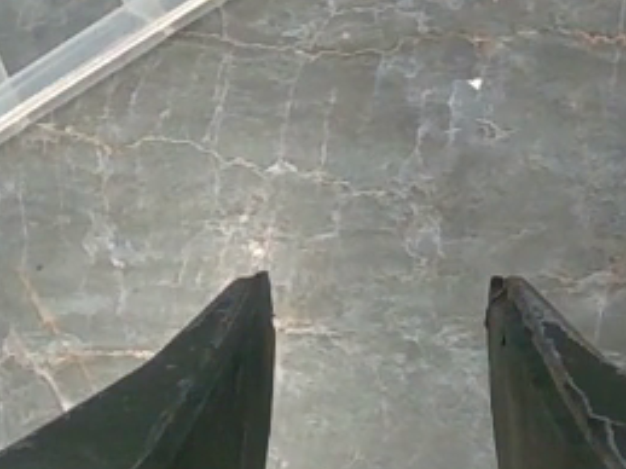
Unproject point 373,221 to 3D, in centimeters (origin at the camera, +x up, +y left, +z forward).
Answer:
(0.4, -1.6, 26.5)

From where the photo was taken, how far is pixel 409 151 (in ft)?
0.863

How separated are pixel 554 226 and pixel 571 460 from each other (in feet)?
0.573

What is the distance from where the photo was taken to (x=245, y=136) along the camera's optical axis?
276 millimetres

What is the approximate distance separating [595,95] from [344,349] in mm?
89

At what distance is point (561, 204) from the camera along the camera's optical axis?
251 mm

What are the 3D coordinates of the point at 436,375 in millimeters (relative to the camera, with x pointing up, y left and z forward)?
(-34, -31, 257)

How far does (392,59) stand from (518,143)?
39mm

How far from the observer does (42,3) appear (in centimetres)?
29.6

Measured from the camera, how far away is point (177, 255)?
27.9cm

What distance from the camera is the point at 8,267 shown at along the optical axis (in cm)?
29.3

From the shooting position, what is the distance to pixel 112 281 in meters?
0.284

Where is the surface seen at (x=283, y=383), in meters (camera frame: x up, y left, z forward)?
(-0.037, 0.007, 0.268)

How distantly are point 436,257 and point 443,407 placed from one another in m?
0.037

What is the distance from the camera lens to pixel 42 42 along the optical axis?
11.63 inches

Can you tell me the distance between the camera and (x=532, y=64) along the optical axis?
25.6 centimetres

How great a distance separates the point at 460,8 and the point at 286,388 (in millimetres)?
106
